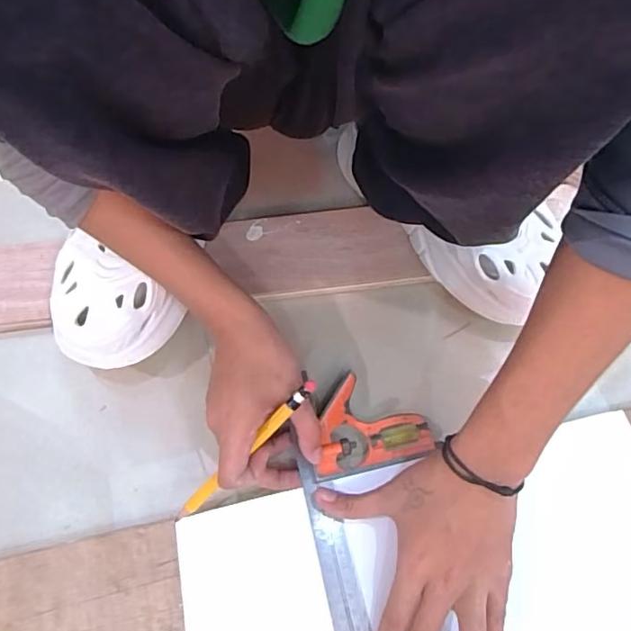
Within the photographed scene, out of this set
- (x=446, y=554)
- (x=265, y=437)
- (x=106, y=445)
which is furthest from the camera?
(x=106, y=445)

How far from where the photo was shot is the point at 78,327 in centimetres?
40.9

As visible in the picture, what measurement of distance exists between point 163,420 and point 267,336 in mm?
132

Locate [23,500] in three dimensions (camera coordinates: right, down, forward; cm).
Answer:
(-23.4, 14.9, 42.4)

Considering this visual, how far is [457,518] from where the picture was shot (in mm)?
345

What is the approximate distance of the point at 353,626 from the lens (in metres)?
0.374

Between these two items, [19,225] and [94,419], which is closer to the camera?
[94,419]

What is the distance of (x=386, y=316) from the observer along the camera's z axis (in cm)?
49.8

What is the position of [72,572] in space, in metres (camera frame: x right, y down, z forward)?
(-0.179, 0.189, 0.390)

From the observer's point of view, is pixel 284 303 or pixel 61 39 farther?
pixel 284 303

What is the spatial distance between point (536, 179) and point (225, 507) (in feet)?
1.071

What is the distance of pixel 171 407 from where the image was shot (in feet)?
1.497

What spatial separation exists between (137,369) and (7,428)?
4.67 inches

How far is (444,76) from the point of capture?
8.08 inches

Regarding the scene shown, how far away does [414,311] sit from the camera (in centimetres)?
49.8

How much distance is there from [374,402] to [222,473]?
0.486 feet

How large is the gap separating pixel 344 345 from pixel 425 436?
0.351 ft

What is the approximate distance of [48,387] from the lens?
1.522ft

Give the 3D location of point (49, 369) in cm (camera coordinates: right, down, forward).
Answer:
(-23.7, 4.8, 47.0)

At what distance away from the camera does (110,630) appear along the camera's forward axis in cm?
37.5

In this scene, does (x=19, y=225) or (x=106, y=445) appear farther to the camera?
(x=19, y=225)

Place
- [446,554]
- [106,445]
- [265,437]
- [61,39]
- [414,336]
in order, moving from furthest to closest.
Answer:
[414,336]
[106,445]
[265,437]
[446,554]
[61,39]

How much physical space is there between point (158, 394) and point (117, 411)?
37mm
